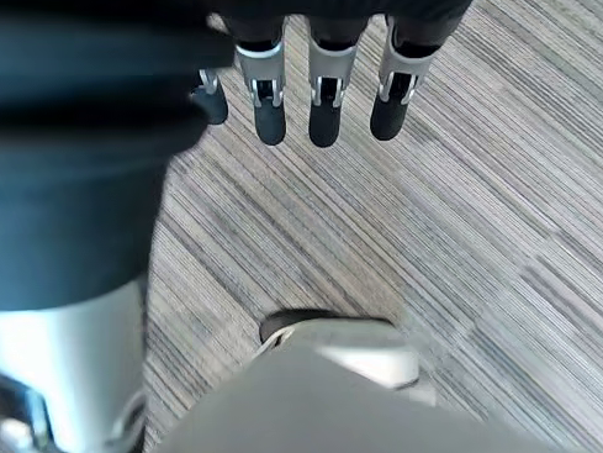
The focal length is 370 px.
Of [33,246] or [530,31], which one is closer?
[33,246]

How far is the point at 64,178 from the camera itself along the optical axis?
48 millimetres

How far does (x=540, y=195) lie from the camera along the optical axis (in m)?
0.595

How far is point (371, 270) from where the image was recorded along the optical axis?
21.77 inches

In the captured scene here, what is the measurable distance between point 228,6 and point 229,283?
0.495 m

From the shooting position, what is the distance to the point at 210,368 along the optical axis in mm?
504

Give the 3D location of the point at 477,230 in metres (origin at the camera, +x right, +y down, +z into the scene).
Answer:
(0.272, 0.006, 0.576)

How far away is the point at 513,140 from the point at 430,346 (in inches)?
14.28

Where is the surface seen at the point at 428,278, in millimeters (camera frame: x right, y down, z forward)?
(189, 77, 555)

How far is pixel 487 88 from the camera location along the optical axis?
2.085ft

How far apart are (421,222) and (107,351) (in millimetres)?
552

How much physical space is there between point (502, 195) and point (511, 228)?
5.5 centimetres

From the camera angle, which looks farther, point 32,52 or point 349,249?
point 349,249

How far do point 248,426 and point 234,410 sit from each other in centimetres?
1.2

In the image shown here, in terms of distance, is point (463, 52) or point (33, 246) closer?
point (33, 246)

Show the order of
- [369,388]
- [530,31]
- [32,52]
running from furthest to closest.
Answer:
[530,31] > [369,388] > [32,52]

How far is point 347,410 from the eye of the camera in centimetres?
16.3

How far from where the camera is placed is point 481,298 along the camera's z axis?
0.553 m

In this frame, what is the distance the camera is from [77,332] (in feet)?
0.200

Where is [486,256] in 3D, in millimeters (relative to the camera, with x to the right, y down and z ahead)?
(281, 45, 567)

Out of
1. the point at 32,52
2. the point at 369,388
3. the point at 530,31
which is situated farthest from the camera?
the point at 530,31

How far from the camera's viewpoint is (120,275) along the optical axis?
61 millimetres

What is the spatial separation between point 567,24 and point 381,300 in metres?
0.616
